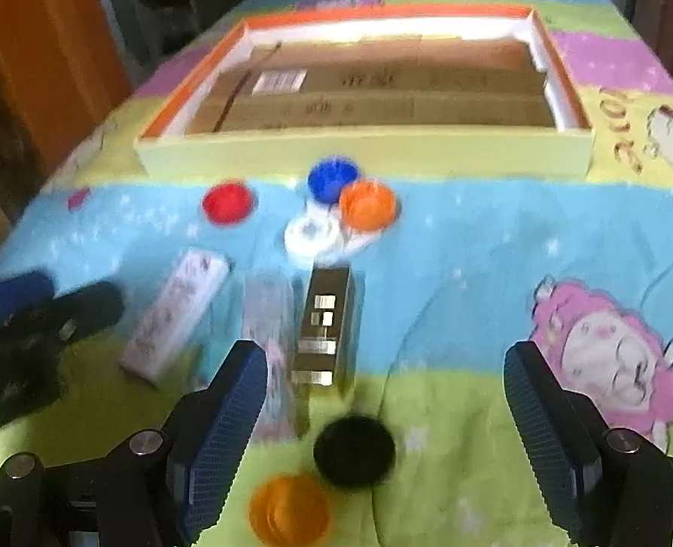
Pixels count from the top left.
In this photo, of pixel [150, 168] and pixel [565, 216], the one closer to the camera is pixel [565, 216].
Looking at pixel [290, 493] and pixel [570, 410], the one further back is pixel [290, 493].
The estimated depth of pixel [391, 316] from the camera is 21.2 cm.
Pixel [150, 168] and pixel [391, 316] are 20.6 cm apart.
The distance from the camera to pixel [574, 354] is 18.1 cm.
The picture puts pixel [163, 249] at a depth of 26.8 cm.
